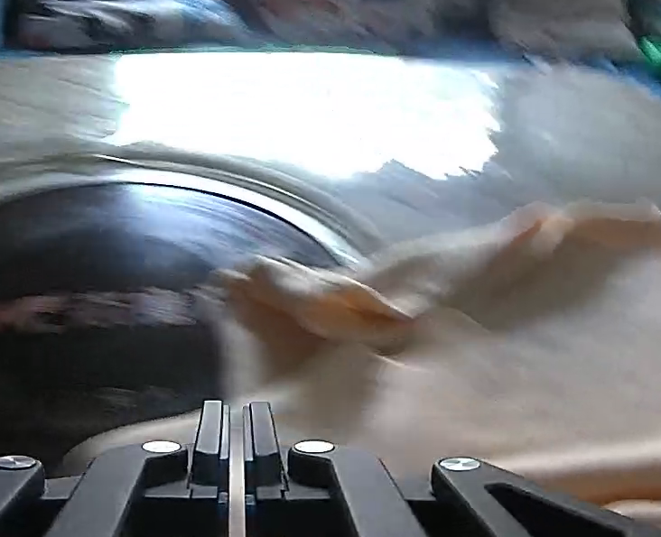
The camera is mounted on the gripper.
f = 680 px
**Question:** Identify whichever of the surface at (x=89, y=220) and the surface at (x=657, y=160) lies farther from the camera.
**Answer:** The surface at (x=657, y=160).

**Question:** Looking at this photo, what's the depth of the surface at (x=633, y=376)?
**Answer:** 0.284 metres.

**Question:** Say which is nearer to the lens: the surface at (x=38, y=415) or the surface at (x=18, y=57).
**Answer:** The surface at (x=38, y=415).

**Question:** Compute the depth of the surface at (x=209, y=50) in camera coordinates.
**Answer:** 1.590 metres.

**Question:** How far away does the surface at (x=444, y=189) sit from the point where this was shot?
**Answer:** 0.409 metres.

**Question:** Tell me how far it is between the surface at (x=89, y=220) and the surface at (x=209, y=50).
**Answer:** 1.374 metres.

**Question:** Compute the norm of the vector from the surface at (x=38, y=415) to the surface at (x=633, y=376).
**Answer:** 0.251 metres.

